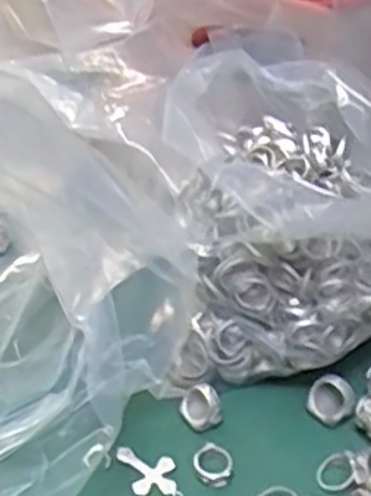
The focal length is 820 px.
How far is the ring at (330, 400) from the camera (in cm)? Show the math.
Endpoints: (314, 416), (348, 382)
True size ≈ 2.8 cm
Apparent size = √((348 - 314)² + (416 - 382)²) = 48 px
Depth = focal length × true size / apparent size = 820 × 2.8 / 48 = 47.8 cm
